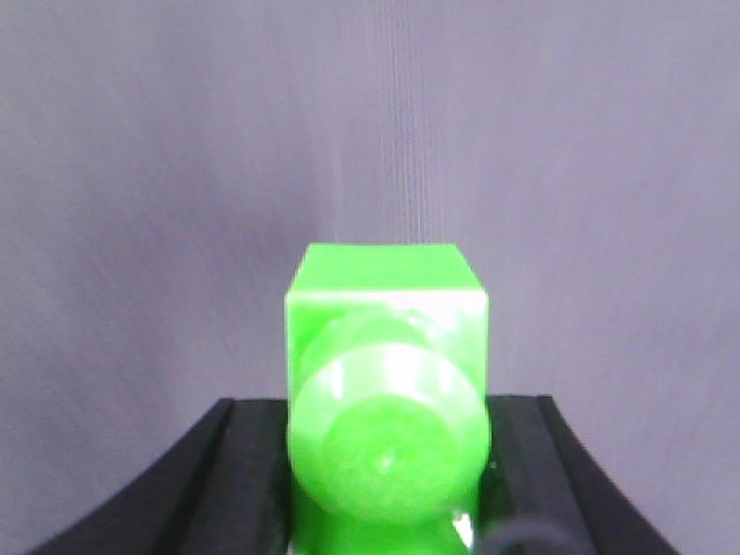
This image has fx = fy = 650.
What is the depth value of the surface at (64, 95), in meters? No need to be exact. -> approx. 0.28 meters
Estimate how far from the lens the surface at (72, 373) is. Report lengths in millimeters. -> approx. 265 millimeters
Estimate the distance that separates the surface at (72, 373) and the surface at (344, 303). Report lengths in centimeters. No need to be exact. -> approx. 20 centimeters
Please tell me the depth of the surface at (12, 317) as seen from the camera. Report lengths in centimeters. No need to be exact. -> approx. 27 centimeters
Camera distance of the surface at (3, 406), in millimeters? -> approx. 264 millimeters
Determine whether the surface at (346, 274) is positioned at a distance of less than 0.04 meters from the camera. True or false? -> false
